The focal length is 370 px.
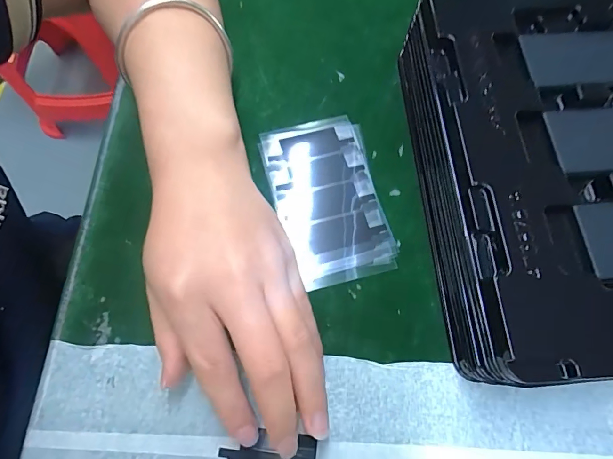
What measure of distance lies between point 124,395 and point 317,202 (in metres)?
0.148

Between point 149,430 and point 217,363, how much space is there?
65 millimetres

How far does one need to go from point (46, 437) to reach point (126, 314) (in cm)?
6.7

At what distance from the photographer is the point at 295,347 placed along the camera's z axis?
164 millimetres

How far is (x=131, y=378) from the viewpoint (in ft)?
0.640

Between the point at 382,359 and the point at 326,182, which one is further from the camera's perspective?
the point at 326,182

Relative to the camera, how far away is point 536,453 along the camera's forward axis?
0.184 meters

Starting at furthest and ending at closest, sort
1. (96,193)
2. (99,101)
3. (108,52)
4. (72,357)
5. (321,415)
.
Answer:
(99,101) > (108,52) > (96,193) > (72,357) > (321,415)

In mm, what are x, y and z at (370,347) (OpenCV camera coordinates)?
(35, 64, 201)

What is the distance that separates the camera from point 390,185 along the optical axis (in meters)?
0.236

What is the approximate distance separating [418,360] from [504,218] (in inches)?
3.37

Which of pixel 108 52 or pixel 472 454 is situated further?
pixel 108 52

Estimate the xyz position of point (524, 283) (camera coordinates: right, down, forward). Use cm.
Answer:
(9.3, 2.3, 16.0)

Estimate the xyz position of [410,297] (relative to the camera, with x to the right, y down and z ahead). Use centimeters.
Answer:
(5.9, 3.9, 21.2)

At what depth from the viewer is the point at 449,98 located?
19.6 centimetres

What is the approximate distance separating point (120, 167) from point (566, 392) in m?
0.286

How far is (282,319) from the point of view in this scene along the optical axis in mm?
164

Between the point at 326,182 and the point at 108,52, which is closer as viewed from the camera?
the point at 326,182

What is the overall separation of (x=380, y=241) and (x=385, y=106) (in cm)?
10.1

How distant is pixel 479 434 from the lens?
0.188 m

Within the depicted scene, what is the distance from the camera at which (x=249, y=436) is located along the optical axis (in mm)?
173

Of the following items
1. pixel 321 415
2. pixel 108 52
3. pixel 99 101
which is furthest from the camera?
pixel 99 101

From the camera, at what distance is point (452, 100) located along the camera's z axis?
19.4 cm
